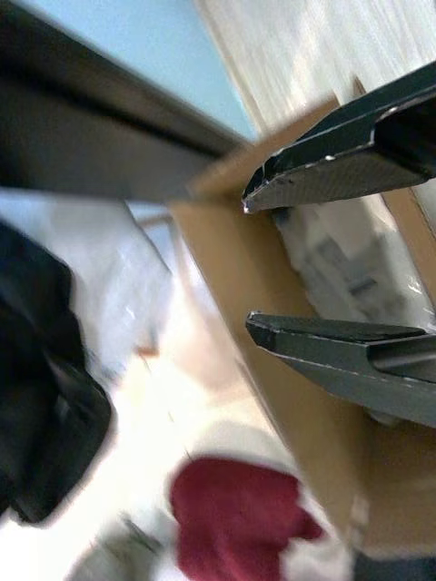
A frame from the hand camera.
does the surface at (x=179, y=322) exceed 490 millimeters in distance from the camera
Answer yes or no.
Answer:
yes
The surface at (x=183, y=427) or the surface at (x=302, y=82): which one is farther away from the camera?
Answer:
the surface at (x=183, y=427)
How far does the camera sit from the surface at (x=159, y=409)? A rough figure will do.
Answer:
around 1007 millimeters
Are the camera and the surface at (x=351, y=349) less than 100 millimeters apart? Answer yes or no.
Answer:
yes
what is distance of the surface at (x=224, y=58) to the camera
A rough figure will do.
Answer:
around 796 millimeters
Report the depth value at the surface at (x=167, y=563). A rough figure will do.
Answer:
around 855 millimeters
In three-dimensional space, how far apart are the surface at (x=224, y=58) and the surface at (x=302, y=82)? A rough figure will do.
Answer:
around 192 millimeters
